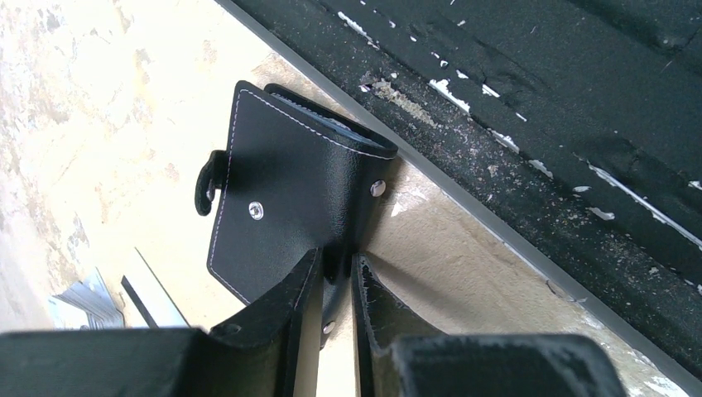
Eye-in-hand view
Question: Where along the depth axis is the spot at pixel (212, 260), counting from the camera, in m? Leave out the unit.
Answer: 0.19

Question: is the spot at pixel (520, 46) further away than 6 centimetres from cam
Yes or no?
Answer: yes

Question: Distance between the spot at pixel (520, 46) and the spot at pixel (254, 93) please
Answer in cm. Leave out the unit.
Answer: 10

